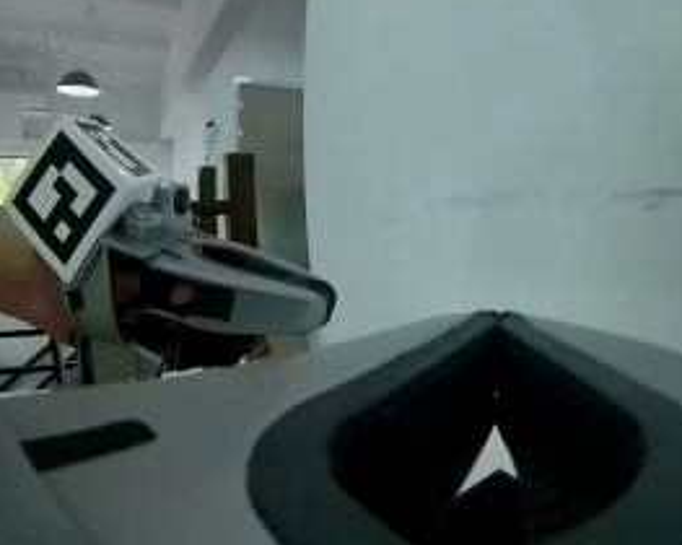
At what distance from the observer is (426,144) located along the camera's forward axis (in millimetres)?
658

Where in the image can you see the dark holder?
[481, 543]

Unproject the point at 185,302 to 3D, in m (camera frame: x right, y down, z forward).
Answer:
(-0.092, 0.020, 0.254)

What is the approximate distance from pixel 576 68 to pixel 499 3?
0.595 ft

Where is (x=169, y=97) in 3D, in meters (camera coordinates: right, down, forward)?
(-2.597, -2.288, 5.482)

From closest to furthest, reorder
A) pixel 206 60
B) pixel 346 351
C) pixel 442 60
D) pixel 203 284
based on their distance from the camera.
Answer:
1. pixel 346 351
2. pixel 203 284
3. pixel 442 60
4. pixel 206 60

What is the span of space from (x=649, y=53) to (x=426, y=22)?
1.415ft

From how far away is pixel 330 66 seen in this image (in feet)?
3.13

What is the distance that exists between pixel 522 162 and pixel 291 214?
469.8cm

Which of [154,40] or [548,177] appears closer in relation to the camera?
[548,177]

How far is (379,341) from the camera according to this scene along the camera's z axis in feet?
0.36

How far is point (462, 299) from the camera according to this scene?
654mm

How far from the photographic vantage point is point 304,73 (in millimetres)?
1115

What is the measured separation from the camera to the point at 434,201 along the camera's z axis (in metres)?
0.67

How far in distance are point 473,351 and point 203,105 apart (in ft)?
17.33

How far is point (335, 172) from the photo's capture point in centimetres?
99.5

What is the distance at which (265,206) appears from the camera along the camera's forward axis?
5.07 m

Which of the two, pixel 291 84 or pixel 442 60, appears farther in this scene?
pixel 291 84
